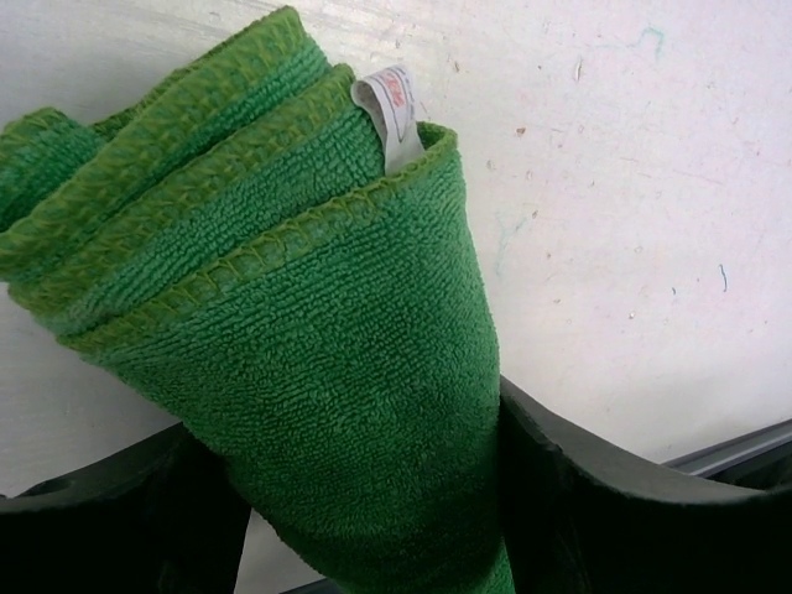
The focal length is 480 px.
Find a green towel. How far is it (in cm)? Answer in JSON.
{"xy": [215, 240], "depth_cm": 6.8}
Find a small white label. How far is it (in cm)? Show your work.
Position in the image: (384, 93)
Edge pixels: (375, 74), (413, 158)
Apparent size = sqrt((413 - 375)^2 + (158 - 74)^2) = 92 px
True size: about 1.4 cm
Depth = focal length * true size / apparent size = 480 * 1.4 / 92 = 7.3 cm
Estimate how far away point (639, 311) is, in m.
0.237
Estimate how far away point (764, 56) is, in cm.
20.7
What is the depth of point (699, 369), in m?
0.296
